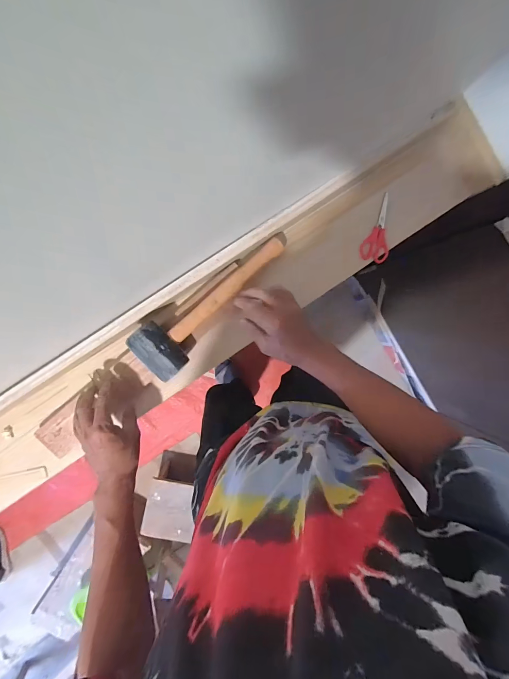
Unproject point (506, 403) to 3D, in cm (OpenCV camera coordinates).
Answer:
(85.7, 21.8, 102.1)

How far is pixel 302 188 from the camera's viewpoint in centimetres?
65.4

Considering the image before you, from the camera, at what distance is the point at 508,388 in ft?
3.252

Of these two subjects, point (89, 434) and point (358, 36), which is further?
point (358, 36)

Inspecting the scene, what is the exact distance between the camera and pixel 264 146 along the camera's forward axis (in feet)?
1.989

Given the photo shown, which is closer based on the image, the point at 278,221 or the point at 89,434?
the point at 89,434

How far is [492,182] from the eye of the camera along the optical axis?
0.559m

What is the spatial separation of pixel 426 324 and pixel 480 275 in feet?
0.973

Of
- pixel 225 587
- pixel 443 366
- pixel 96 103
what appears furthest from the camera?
pixel 443 366

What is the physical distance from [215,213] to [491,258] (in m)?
0.813

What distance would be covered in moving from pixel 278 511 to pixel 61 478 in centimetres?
161.0

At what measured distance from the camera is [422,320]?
1199 millimetres

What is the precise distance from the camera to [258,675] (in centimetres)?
17.3

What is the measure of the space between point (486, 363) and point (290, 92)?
1.024m

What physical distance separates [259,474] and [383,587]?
17.7 cm

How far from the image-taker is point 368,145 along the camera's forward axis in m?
0.596

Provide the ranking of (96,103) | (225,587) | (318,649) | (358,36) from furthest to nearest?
1. (358,36)
2. (96,103)
3. (225,587)
4. (318,649)

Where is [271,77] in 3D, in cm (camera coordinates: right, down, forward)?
(3.2, -49.1, 56.1)

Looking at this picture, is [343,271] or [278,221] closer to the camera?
[278,221]

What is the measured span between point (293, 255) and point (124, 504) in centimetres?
50.4

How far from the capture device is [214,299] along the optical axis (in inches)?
20.43

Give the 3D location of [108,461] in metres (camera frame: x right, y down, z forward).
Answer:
(-0.213, 0.179, 0.438)

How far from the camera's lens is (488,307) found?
3.111 feet
